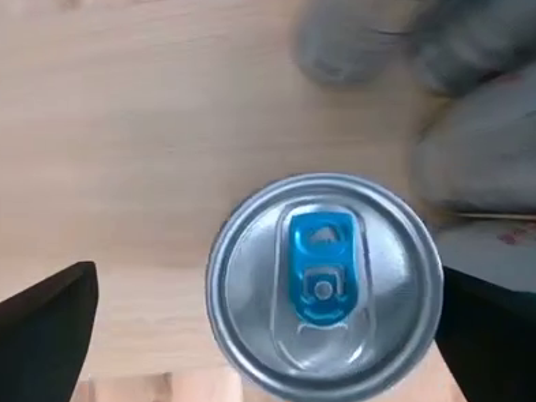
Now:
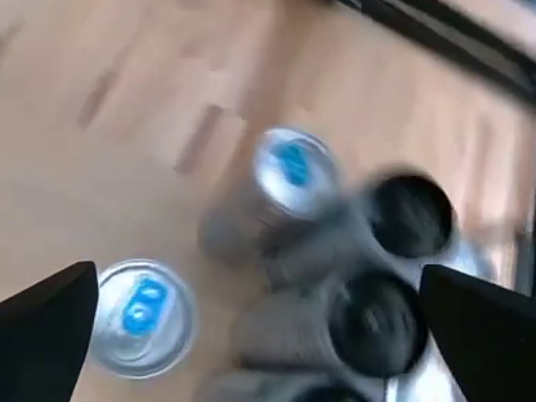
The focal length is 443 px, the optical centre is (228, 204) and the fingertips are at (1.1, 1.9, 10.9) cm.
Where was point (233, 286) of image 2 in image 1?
[381, 111]
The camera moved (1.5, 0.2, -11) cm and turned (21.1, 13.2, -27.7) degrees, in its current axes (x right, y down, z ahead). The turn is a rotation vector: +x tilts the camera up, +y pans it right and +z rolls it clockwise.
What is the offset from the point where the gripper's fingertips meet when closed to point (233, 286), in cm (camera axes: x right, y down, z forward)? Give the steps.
Match in image 1: (381, 111)
Lens distortion: small
Corrected for the turn = (381, 111) rotated by (-21.1, -13.2, 27.7) degrees = (263, 326)
Disparity in y = 326 - 286 = 40 px
Pixels from centre = 326 - 204 = 122 px
Depth = (focal length * move down - pixels from centre * move ahead) / disparity = (443 * 0.2 - 122 * (-11)) / 40 = (88.6 - (-1342)) / 40 = 1430.6 / 40 = 35.8 cm
Right of the camera = (x - centre x) * depth / focal length = (233 - 228) * 35.8 / 443 = 0.4 cm
Down from the camera = (y - centre y) * depth / focal length = (286 - 204) * 35.8 / 443 = 6.6 cm
From the fingertips = (right, down, depth) - fingertips = (0.4, 6.6, 35.8) - (1.1, 1.9, 10.9) = (-0.7, 4.7, 24.9) cm
Would closing now pinch that exact spot? no
